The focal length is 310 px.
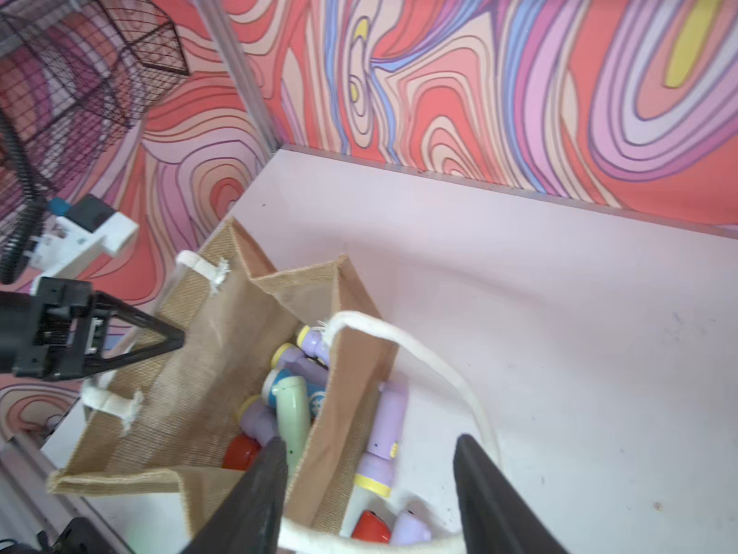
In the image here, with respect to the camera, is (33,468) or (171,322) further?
(33,468)

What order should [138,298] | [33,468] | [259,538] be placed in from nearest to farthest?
1. [259,538]
2. [33,468]
3. [138,298]

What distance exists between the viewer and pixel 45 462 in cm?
49.1

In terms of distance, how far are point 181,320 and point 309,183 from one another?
467mm

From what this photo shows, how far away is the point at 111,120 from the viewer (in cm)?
52.8

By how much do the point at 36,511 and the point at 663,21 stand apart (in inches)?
40.35

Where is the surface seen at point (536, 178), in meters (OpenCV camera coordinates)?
(0.309, -0.169, 0.566)

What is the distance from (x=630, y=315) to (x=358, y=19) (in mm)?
606

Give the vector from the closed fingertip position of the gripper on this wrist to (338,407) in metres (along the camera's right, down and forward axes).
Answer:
(-0.028, 0.058, 0.183)

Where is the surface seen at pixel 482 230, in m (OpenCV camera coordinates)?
(0.207, -0.079, 0.563)

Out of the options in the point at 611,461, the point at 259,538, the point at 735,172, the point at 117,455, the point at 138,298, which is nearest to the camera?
the point at 259,538

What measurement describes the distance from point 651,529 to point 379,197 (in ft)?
1.927

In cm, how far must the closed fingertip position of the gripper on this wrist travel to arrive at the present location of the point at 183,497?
20.0

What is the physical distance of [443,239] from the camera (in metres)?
0.568

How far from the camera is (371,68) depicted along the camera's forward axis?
0.571 meters

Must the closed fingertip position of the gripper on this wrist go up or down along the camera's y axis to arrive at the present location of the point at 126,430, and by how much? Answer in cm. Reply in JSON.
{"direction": "down", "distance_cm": 7.4}

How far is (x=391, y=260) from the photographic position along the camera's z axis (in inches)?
22.18

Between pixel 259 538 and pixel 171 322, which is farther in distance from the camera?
pixel 171 322

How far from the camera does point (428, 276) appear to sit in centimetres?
53.1

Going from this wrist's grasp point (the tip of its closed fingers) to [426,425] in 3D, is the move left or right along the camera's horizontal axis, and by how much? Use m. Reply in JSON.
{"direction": "right", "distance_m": 0.076}

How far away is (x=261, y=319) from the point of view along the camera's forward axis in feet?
1.368

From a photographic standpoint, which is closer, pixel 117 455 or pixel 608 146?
pixel 117 455

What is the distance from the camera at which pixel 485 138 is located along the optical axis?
0.561m

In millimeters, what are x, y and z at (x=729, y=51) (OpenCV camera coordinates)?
(414, -240, 351)

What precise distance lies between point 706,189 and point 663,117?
135 mm

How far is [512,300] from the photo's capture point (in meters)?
0.483

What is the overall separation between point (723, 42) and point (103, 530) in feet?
3.107
